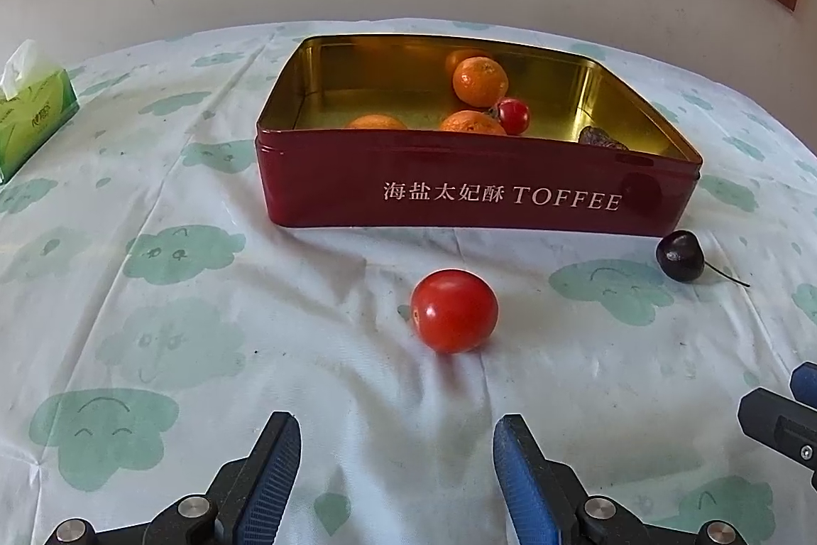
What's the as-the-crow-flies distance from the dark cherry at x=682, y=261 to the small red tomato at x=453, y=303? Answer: Around 0.133 m, point to point.
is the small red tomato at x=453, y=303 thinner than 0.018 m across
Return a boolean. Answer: false
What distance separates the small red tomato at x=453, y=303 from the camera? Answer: About 0.149 m.
